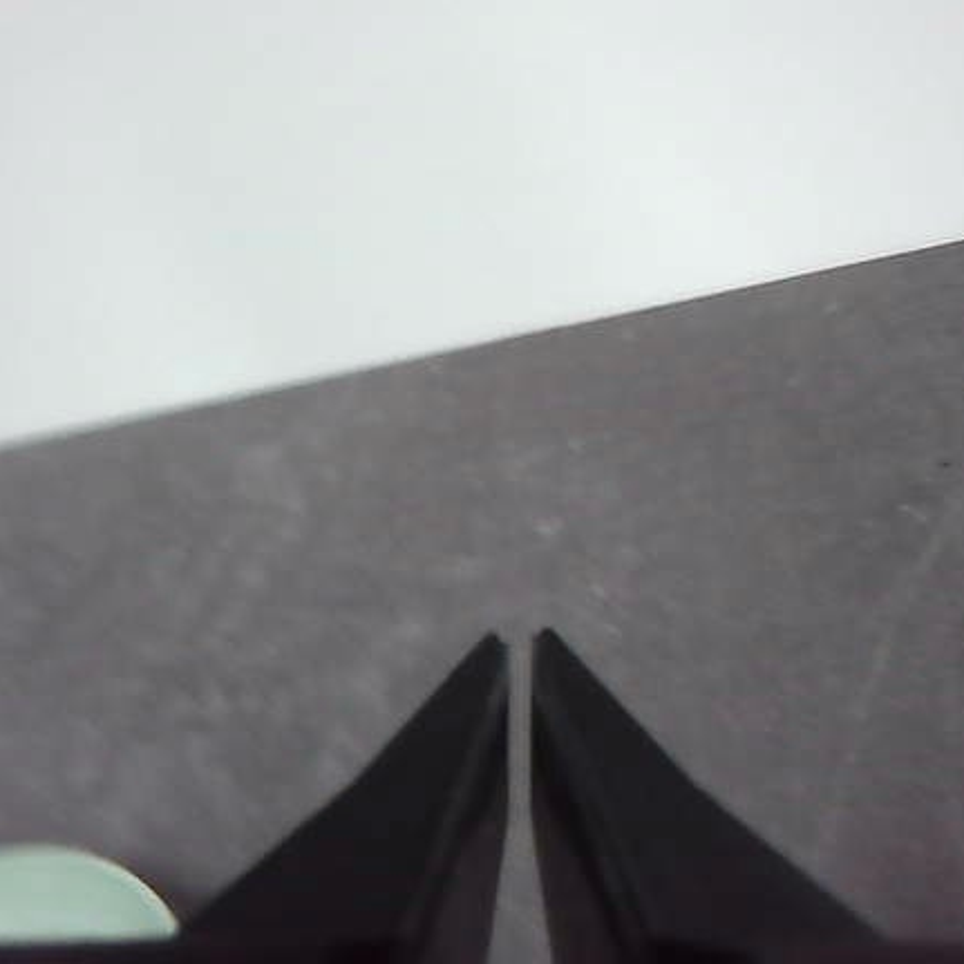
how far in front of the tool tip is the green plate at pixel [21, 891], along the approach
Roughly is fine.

154 millimetres

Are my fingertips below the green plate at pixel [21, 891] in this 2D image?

no

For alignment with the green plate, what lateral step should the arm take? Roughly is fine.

165 millimetres left

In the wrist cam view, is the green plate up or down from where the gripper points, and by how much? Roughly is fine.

195 millimetres down

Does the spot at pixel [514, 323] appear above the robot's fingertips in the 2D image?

yes

